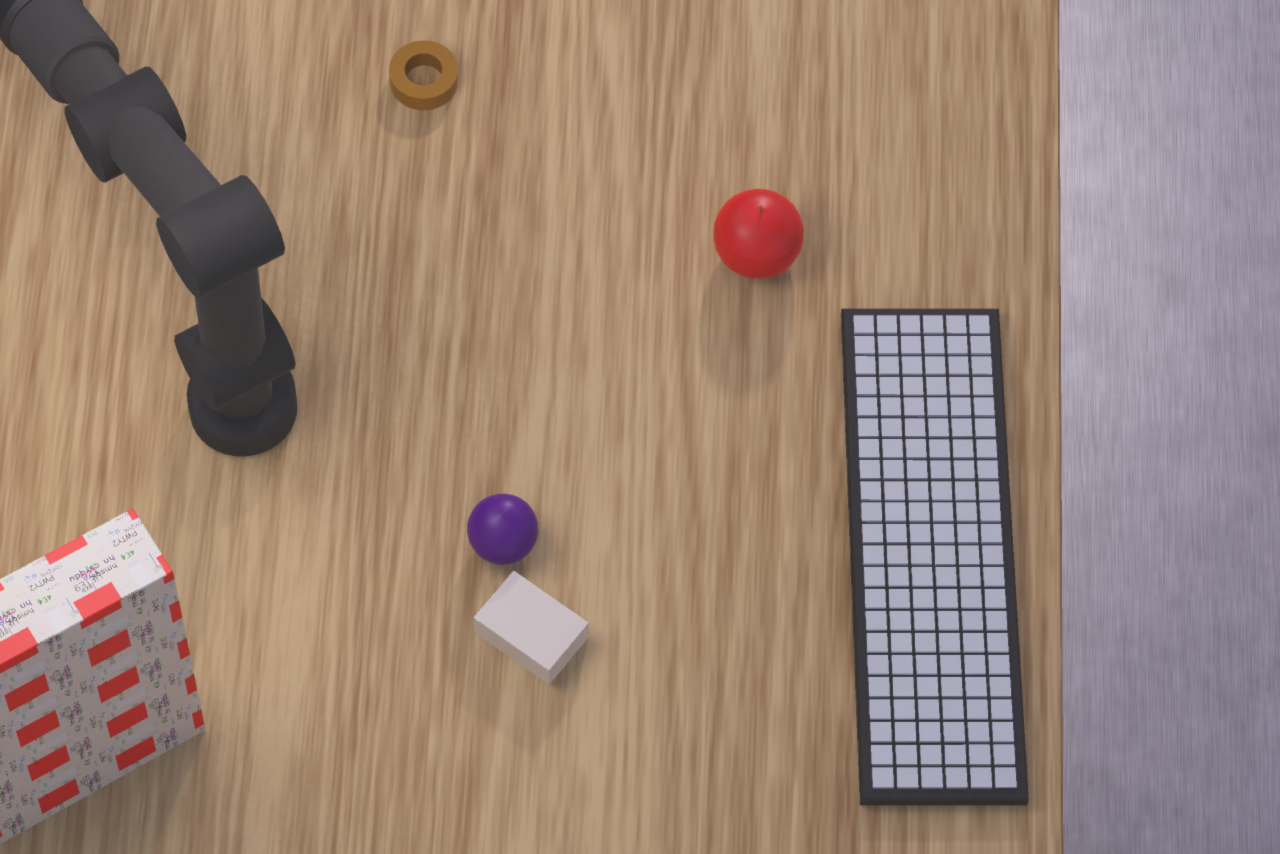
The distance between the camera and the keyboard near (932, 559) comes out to 3.0 meters.
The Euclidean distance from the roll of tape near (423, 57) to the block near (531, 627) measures 0.5 meters.
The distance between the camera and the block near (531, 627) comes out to 3.0 meters.
